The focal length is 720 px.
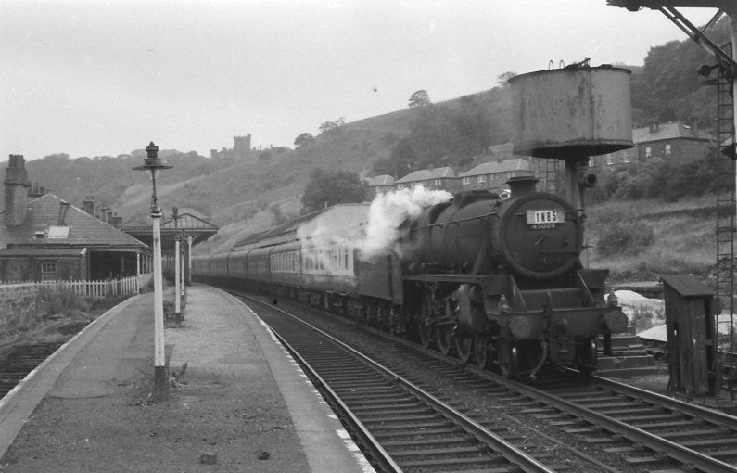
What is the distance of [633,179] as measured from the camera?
59.3 m

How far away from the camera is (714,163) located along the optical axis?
166 feet

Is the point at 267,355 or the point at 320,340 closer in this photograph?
the point at 267,355

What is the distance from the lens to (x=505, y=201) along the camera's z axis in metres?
11.4

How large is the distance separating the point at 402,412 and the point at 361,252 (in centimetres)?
970

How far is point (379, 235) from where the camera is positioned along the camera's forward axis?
17453mm

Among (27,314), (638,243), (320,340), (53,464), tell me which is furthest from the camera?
(638,243)

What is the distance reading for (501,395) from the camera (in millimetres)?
10250

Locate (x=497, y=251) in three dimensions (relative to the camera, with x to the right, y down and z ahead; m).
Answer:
(2.00, 0.24, 11.22)

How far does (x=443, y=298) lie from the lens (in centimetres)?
1330

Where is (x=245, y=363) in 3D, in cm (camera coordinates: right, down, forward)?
(-220, 226, 1291)

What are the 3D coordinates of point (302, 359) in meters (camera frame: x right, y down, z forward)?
(-1.29, 2.40, 14.12)

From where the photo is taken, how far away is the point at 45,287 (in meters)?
25.7

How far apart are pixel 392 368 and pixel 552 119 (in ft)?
18.1

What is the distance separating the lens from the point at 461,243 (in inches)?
486

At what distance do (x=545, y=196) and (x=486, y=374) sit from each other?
299 cm

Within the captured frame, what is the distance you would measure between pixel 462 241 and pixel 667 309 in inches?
139

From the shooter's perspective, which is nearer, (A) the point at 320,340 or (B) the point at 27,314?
(A) the point at 320,340

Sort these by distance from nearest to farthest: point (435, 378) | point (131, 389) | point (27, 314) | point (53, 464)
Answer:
point (53, 464) → point (131, 389) → point (435, 378) → point (27, 314)

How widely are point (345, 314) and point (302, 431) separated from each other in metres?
16.0

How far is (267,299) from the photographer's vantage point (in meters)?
39.2

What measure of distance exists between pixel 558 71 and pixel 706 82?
9.80ft

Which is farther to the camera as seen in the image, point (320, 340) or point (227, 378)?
point (320, 340)
